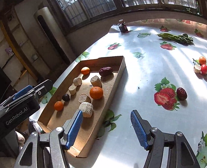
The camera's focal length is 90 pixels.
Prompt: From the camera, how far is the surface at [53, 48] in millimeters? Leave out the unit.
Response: 1649

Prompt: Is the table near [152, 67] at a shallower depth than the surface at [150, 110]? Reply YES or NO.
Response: NO

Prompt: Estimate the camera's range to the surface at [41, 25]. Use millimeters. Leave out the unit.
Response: 1229

